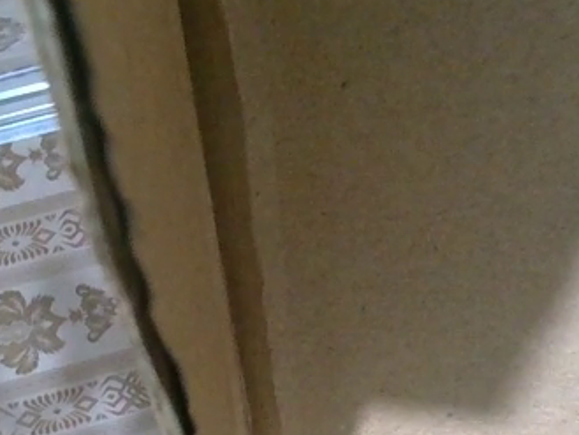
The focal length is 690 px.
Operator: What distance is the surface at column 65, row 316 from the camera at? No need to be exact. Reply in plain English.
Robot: It's roughly 54 centimeters from the lens.
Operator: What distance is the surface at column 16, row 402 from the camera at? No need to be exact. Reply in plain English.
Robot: It's roughly 52 centimeters from the lens.
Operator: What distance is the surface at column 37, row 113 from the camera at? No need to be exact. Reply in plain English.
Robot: It's roughly 56 centimeters from the lens.
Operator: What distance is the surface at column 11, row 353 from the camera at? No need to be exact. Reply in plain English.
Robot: It's roughly 53 centimeters from the lens.
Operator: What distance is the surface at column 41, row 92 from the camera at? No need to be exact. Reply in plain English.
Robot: It's roughly 55 centimeters from the lens.
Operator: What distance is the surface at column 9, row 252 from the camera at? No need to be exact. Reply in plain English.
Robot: It's roughly 54 centimeters from the lens.
